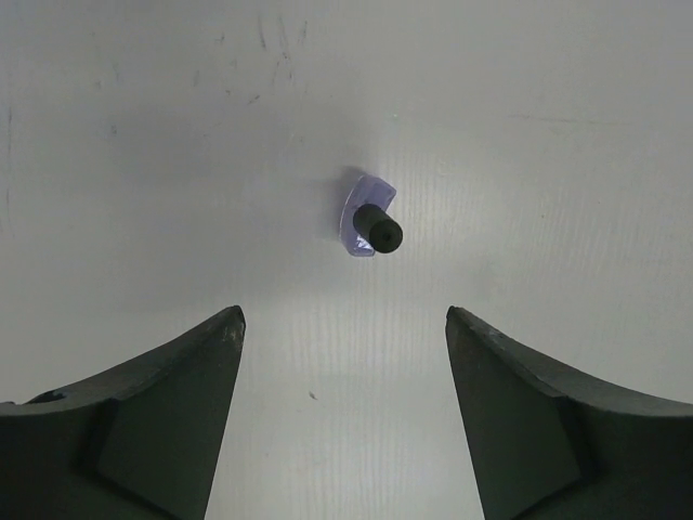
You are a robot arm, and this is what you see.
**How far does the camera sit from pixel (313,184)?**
Its depth is about 23.3 centimetres.

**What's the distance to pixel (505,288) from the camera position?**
Maybe 27.1 centimetres.

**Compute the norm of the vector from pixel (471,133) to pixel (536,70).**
Somewhere around 5.0 centimetres.

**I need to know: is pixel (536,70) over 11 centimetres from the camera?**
yes

